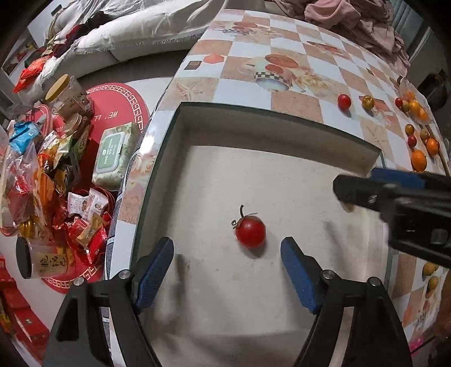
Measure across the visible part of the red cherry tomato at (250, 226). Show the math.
True span ≈ 2.2 cm
Edge pixels: (241, 243), (256, 216)
Span in pixels = √((256 - 241)² + (243 - 216)²) = 31 px
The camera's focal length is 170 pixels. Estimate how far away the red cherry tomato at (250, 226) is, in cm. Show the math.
Distance from the camera = focal length · true span / span in pixels = 170 · 2.2 / 31 = 12.1 cm
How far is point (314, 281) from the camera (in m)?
0.068
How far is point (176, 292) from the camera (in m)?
0.121
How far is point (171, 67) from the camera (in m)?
0.942
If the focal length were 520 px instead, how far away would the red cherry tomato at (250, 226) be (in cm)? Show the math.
Distance from the camera = focal length · true span / span in pixels = 520 · 2.2 / 31 = 36.9 cm
